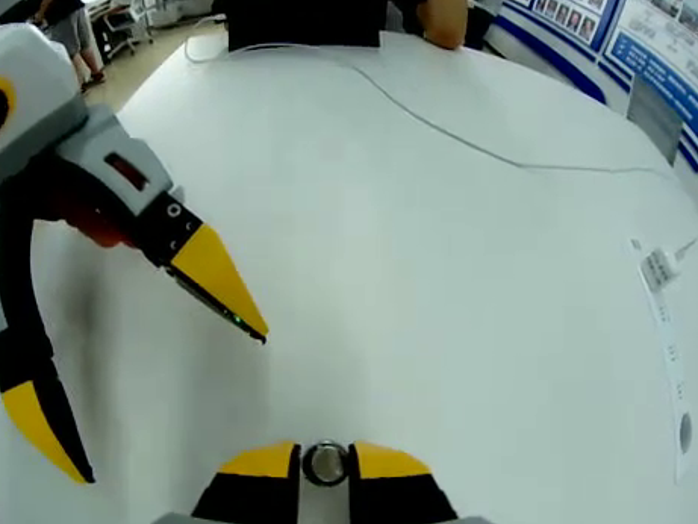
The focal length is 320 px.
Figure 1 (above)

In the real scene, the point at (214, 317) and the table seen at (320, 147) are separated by 0.16 metres, point to point.
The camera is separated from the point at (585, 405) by 0.15 metres.
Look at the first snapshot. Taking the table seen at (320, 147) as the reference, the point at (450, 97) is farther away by 0.09 metres.
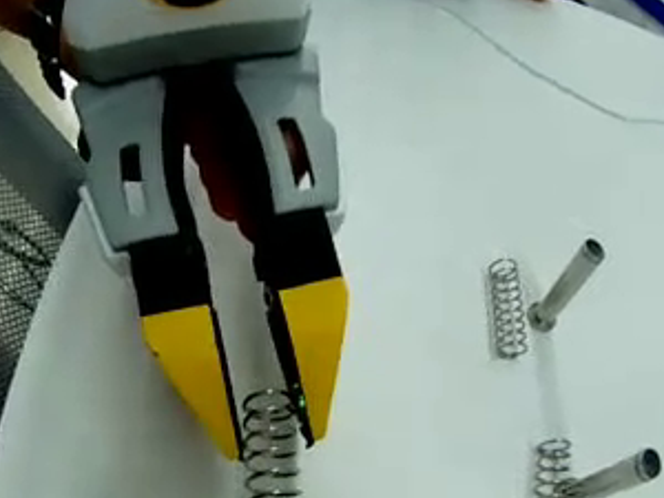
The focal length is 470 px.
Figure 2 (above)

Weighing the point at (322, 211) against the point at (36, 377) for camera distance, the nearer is the point at (322, 211).
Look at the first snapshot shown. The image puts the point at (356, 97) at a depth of 0.31 metres.
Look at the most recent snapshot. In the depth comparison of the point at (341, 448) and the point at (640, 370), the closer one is the point at (341, 448).
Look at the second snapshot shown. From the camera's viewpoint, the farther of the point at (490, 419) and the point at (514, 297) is the point at (514, 297).
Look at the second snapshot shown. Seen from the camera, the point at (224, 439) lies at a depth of 0.12 metres.
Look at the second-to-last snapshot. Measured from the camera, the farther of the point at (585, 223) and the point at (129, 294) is the point at (585, 223).
